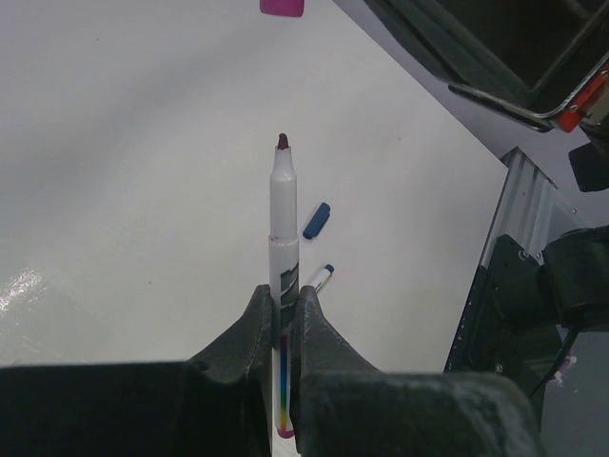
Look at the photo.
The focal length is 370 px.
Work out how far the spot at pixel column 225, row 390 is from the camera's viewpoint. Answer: roughly 4.1 centimetres
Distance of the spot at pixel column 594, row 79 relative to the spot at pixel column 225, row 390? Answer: roughly 11.2 centimetres
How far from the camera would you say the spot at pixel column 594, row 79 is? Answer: roughly 9.3 centimetres
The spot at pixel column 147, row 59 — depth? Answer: roughly 35.4 centimetres
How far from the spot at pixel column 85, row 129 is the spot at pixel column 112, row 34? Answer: roughly 11.4 centimetres
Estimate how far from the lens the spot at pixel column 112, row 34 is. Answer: roughly 34.6 centimetres
